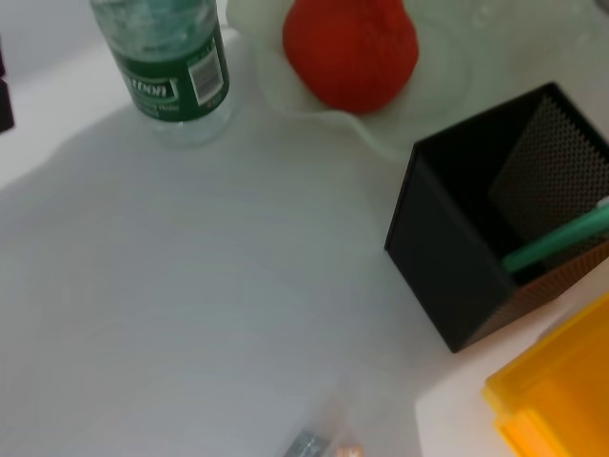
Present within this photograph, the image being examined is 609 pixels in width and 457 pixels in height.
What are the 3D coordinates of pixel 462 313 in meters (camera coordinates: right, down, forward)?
(0.071, 0.039, 0.269)

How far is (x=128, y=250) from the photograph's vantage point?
0.330 metres

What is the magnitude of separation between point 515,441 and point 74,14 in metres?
0.388

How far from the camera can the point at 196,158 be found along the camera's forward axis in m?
0.359

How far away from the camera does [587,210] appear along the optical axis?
0.261 meters

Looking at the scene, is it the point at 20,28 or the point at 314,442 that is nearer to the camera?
the point at 314,442

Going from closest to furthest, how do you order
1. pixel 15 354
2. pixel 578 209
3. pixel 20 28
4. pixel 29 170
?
pixel 578 209
pixel 15 354
pixel 29 170
pixel 20 28

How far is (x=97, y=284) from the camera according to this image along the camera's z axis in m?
0.321

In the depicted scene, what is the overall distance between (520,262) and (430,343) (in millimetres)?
76

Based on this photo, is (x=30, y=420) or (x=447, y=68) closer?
(x=30, y=420)

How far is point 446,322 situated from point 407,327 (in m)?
0.025

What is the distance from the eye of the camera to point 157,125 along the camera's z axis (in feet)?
1.134

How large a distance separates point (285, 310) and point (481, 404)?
0.111 meters

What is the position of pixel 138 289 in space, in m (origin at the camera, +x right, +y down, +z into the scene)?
(-0.095, 0.033, 0.320)

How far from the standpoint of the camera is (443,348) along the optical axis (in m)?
0.306

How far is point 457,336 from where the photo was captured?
0.289m

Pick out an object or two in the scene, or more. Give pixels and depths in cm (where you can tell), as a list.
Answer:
- bottle (172, 67): 29.8 cm
- pen holder (476, 258): 23.4 cm
- yellow can (561, 401)

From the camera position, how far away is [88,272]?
0.324 m
